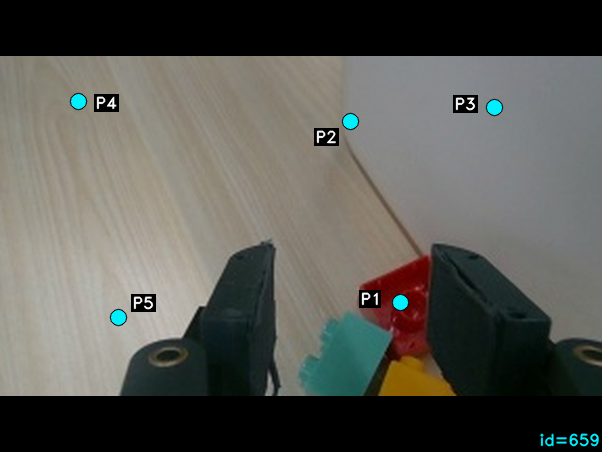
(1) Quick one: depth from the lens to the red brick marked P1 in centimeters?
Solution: 17.6cm
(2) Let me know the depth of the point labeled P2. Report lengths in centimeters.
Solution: 21.2cm
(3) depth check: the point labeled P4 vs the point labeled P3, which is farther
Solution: the point labeled P4
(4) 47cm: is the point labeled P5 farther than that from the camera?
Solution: no
